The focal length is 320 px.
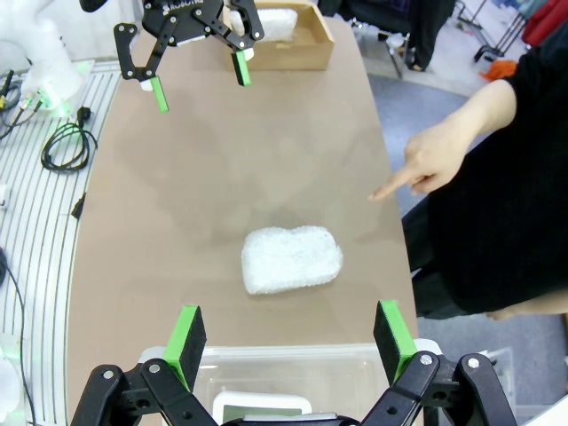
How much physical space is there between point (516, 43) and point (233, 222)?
4556mm

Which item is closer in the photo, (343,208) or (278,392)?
(278,392)

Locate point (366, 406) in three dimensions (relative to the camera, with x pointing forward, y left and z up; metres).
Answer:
(0.458, -0.133, -0.306)

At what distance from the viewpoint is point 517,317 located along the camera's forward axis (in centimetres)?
157.0

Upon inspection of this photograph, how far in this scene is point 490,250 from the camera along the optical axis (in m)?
0.518

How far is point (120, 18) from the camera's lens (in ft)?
2.301

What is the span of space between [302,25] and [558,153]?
0.709 meters

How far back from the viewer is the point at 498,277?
0.508m

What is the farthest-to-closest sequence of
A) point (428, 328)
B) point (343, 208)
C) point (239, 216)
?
point (428, 328)
point (343, 208)
point (239, 216)

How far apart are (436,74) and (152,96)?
243.7 cm

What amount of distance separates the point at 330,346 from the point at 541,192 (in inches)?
15.98

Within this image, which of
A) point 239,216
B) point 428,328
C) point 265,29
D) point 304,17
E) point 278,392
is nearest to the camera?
point 278,392

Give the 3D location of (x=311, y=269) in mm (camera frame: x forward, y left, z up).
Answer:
(474, -40, -73)

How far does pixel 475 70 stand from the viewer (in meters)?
2.479

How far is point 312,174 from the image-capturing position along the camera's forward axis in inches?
23.93

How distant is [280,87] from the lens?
68.7 cm

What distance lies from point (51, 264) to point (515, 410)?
6.955ft

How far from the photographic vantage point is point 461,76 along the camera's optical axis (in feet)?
7.791

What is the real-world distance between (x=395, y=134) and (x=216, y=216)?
166.2 centimetres

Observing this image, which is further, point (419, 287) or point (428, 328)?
point (428, 328)

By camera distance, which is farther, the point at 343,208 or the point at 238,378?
the point at 343,208

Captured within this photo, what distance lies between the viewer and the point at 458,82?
7.607 feet

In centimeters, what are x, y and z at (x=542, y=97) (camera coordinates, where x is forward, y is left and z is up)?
(39.0, -43.3, 20.6)
